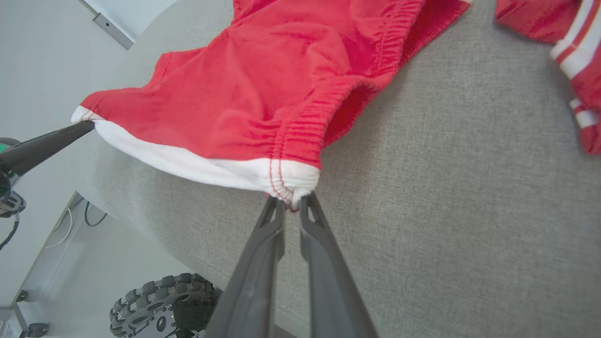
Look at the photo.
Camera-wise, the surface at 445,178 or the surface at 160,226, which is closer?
surface at 445,178
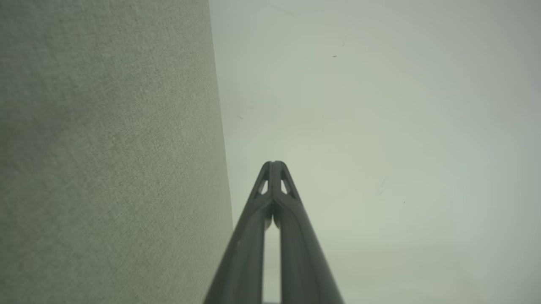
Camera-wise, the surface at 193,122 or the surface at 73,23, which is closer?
surface at 73,23
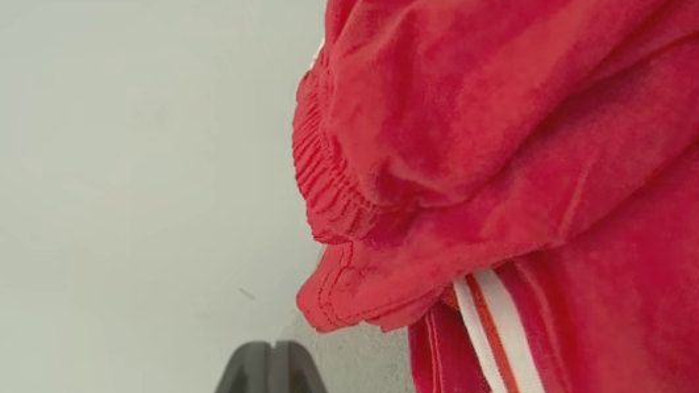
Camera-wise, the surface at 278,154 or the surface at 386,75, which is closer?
surface at 386,75
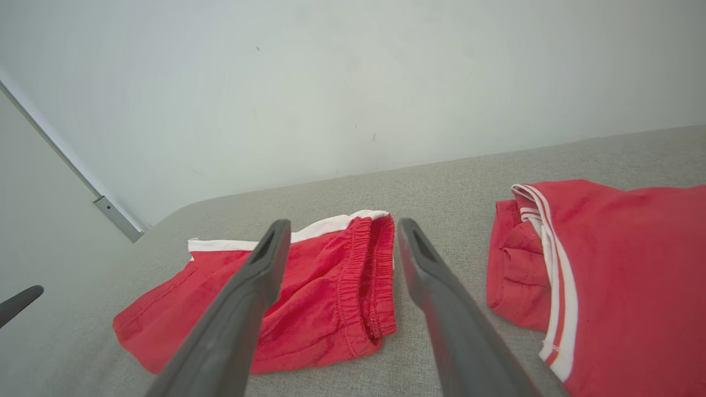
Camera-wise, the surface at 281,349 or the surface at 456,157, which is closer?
surface at 281,349
